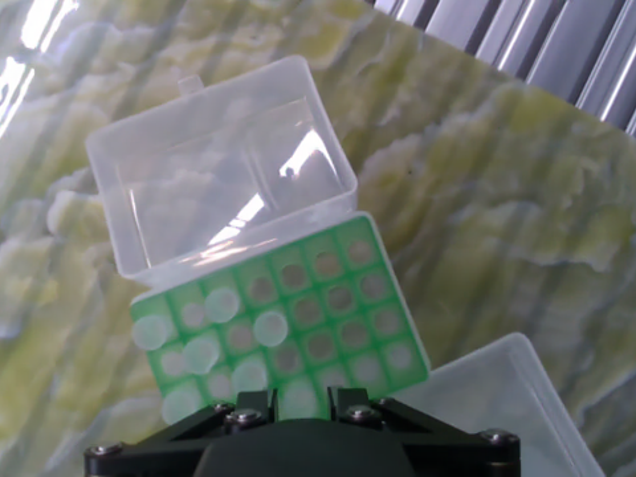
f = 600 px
At what distance from the camera does the spot at column 476, row 195 appear?
A) 1391 millimeters
B) 761 millimeters
C) 416 millimeters
C
How much distance separates the camera from the spot at column 224, row 268?
A) 278 millimeters
B) 497 millimeters
C) 155 millimeters
D) 890 millimeters
A
distance camera the spot at column 620, row 36
A) 202 millimeters
B) 880 millimeters
C) 1835 millimeters
D) 422 millimeters
D
